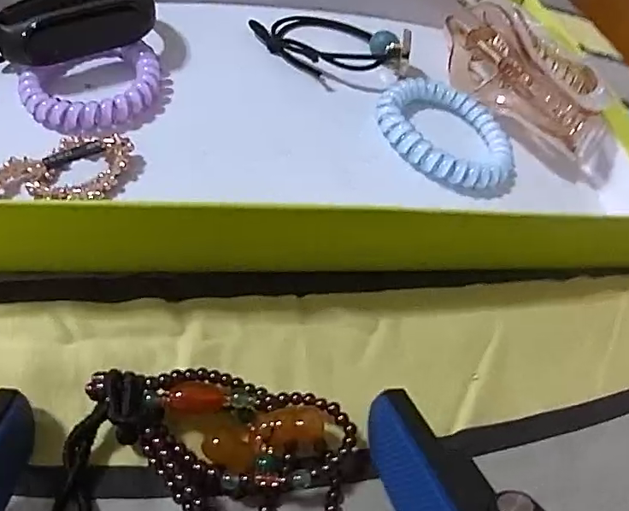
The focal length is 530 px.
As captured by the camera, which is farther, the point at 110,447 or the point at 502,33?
the point at 502,33

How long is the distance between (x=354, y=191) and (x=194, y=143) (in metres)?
0.053

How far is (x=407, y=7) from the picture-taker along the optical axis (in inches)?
9.39

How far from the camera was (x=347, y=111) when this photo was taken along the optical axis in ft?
0.619

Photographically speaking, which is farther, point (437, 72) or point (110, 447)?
point (437, 72)

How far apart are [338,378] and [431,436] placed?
38mm

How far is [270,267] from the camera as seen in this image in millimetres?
138

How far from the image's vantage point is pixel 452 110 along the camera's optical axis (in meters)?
0.203

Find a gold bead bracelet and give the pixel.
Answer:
(69, 177)

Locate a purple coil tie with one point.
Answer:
(91, 91)

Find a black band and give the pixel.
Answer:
(69,19)

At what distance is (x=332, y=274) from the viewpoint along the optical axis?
5.82 inches

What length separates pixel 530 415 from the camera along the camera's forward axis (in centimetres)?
13.9

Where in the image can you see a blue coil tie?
(444,134)

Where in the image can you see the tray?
[249, 237]

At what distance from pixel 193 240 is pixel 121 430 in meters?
0.047

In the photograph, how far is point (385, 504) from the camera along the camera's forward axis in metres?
0.117

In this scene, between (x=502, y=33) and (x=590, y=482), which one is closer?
(x=590, y=482)

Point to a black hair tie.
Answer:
(326, 49)

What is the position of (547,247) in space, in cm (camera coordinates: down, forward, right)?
(-0.2, 15.4, 7.4)

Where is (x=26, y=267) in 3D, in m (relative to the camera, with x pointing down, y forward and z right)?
(0.003, 0.120, -0.073)

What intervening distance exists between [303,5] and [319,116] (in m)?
0.081

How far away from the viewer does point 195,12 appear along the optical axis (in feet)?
0.681
